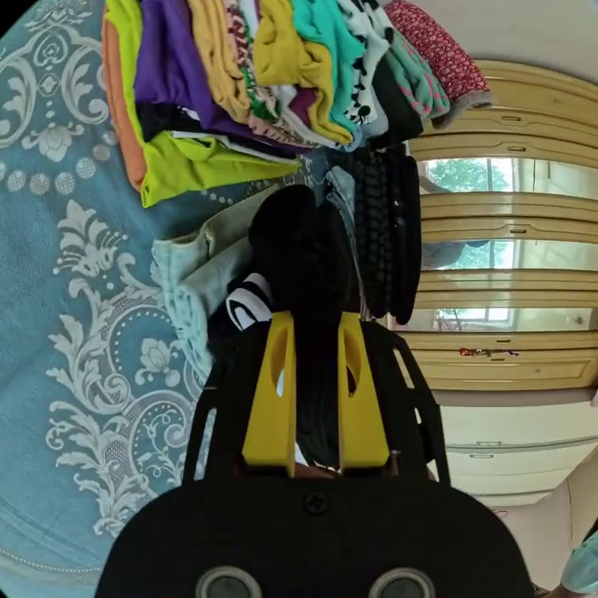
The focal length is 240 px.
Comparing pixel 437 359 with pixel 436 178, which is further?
pixel 437 359

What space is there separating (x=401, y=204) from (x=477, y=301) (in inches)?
40.15

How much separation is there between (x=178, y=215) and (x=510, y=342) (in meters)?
1.79

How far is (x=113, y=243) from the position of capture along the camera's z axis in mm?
204

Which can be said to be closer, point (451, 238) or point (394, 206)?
point (394, 206)

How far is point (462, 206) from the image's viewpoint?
997 millimetres

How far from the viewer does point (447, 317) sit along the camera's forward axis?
4.415 ft

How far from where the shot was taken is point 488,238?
39.19 inches

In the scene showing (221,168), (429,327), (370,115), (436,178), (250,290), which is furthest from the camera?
(429,327)

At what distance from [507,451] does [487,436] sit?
347mm

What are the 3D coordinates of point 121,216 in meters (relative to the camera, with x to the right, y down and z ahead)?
(-0.190, -0.091, 0.209)

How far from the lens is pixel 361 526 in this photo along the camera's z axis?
0.119ft

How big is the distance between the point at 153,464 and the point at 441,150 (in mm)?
1394

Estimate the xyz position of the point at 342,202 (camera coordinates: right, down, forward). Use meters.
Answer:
(0.119, -0.276, 0.646)

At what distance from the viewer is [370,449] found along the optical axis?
2.32 inches

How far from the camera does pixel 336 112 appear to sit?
30.1 centimetres

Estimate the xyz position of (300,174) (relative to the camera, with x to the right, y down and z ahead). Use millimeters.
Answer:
(0, -306, 547)

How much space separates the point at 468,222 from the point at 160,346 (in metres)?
1.36

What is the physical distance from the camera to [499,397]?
1321 millimetres

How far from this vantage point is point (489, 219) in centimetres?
94.9

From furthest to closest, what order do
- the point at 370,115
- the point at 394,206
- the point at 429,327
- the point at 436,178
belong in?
the point at 429,327 → the point at 436,178 → the point at 394,206 → the point at 370,115

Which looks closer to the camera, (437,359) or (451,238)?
(451,238)

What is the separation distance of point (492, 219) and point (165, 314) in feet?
4.56
